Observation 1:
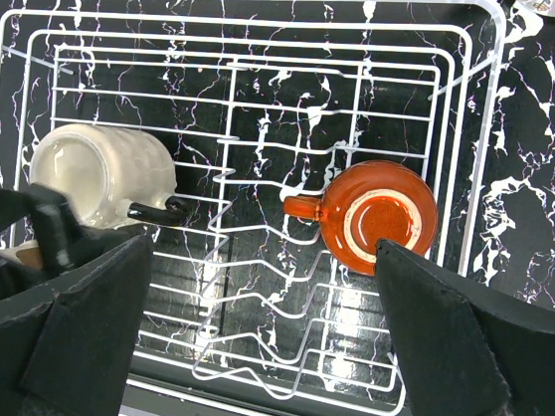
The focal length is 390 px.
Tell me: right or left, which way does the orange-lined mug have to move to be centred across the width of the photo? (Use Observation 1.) left
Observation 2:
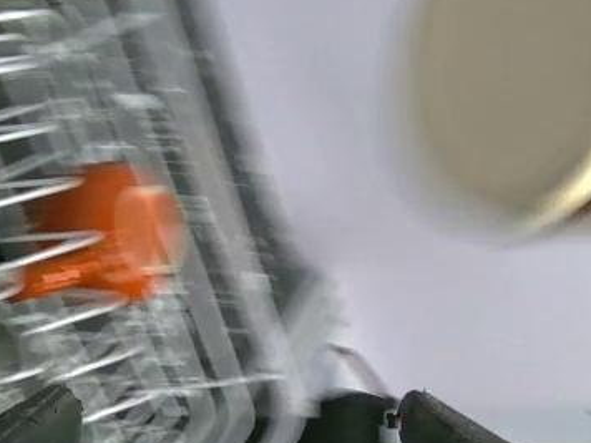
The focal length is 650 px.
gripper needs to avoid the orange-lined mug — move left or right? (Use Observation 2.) right
